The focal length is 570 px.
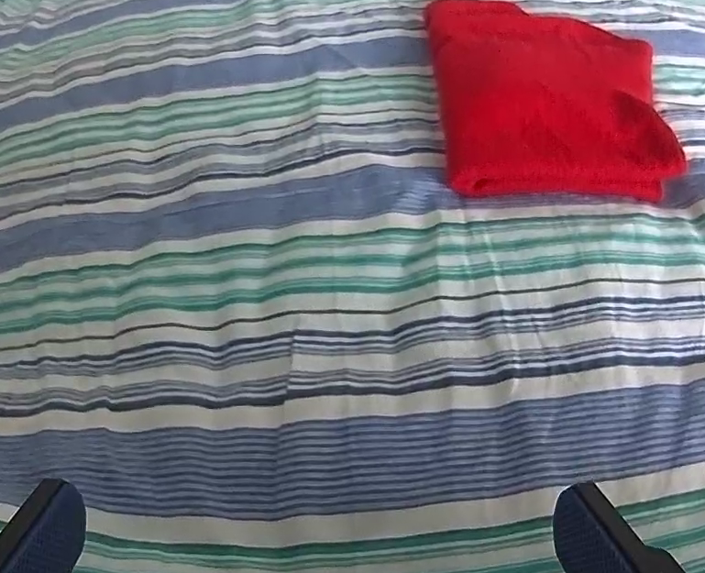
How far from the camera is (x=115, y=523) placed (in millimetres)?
269

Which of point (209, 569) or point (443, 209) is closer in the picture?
point (209, 569)

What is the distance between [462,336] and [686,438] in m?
0.15

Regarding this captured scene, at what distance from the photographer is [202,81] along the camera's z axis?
1.731 feet

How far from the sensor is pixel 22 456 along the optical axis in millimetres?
297

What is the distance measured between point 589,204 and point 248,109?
0.990 ft

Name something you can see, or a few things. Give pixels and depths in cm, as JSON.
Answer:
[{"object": "red garment", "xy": [548, 100], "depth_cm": 40.4}, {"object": "striped bed cover", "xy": [139, 269], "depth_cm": 38.8}]

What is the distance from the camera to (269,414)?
0.31 m

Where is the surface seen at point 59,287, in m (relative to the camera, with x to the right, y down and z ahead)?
(-0.219, -0.002, 0.385)

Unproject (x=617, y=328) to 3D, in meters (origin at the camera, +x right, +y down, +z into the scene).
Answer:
(0.162, 0.023, 0.318)

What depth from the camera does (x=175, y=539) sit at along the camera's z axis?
263 mm

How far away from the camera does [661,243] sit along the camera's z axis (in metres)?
0.36

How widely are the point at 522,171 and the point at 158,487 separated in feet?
1.03

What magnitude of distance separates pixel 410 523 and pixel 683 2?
0.69 meters

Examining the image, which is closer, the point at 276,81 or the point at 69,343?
the point at 69,343

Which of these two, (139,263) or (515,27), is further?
(515,27)

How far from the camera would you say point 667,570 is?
0.07 meters

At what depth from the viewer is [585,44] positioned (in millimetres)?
458
